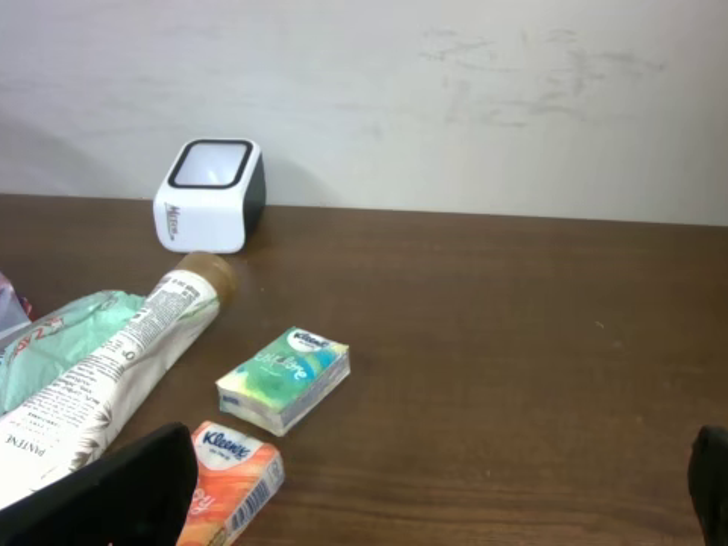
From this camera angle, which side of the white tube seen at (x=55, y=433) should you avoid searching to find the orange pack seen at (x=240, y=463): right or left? left
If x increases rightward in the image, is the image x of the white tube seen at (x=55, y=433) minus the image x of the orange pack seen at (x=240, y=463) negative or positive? negative
